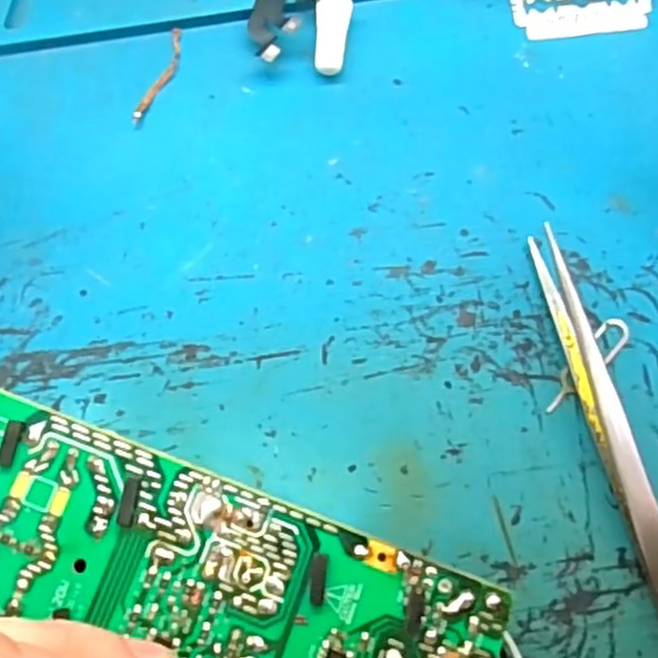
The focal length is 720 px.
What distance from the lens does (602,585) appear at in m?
0.187

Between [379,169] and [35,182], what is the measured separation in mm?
101

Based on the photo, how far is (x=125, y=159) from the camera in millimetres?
209

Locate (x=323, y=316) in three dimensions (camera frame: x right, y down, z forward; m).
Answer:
(-0.002, -0.004, 0.200)

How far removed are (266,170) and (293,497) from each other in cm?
9.3

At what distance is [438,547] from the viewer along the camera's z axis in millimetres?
189

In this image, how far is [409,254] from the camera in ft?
0.672

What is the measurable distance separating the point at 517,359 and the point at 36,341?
0.132 metres

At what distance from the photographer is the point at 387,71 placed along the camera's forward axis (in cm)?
21.7

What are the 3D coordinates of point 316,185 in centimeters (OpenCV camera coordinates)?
(-0.4, -4.2, 20.9)

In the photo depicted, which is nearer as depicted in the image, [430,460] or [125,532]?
[125,532]

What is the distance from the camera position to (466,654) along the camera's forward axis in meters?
0.160

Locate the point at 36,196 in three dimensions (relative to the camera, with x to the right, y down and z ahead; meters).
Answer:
(-0.085, -0.039, 0.205)

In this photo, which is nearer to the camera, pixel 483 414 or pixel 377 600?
pixel 377 600

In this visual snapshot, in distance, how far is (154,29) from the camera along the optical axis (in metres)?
0.215

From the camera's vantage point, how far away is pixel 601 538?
0.623 feet

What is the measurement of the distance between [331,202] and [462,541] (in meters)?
0.098

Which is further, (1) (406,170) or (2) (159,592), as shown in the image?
(1) (406,170)

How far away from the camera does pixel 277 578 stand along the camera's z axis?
0.163 metres

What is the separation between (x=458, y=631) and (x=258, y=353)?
0.274ft
